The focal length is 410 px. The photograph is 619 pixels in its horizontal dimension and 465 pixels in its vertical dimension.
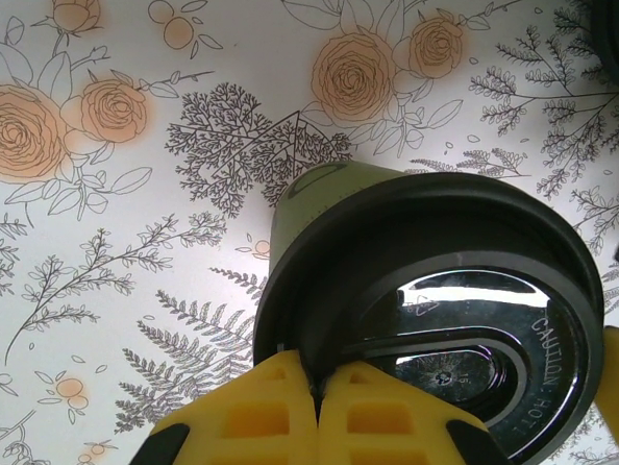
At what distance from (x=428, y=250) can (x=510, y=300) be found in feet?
0.08

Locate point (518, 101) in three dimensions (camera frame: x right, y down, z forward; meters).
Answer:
(0.105, -0.066, 0.202)

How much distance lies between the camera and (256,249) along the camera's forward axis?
0.20 metres

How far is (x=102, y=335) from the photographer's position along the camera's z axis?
205 mm

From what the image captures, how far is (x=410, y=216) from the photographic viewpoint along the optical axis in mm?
89

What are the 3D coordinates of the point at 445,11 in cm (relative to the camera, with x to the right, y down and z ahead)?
(6.2, -10.0, 18.2)

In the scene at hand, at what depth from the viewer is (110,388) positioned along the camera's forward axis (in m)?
0.21

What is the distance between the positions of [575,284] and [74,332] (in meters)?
0.21

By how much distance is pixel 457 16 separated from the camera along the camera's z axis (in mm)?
184

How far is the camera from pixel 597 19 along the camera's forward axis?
7.23 inches

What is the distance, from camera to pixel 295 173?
0.20 m

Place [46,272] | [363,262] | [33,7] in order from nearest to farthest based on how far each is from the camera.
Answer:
[363,262], [33,7], [46,272]

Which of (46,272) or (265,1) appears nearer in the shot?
(265,1)

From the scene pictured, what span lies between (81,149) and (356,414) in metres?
0.17

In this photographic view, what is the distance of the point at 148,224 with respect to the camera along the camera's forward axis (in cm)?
19.1

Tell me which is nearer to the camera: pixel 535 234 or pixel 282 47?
pixel 535 234

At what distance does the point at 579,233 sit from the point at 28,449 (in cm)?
33.1

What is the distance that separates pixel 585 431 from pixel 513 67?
0.861 feet

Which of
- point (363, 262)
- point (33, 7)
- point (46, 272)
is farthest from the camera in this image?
point (46, 272)

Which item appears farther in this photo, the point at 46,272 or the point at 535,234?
the point at 46,272

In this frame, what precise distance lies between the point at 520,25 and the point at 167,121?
0.560ft

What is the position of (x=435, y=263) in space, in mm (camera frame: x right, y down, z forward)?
(24, 6, 79)

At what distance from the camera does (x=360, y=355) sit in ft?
0.28
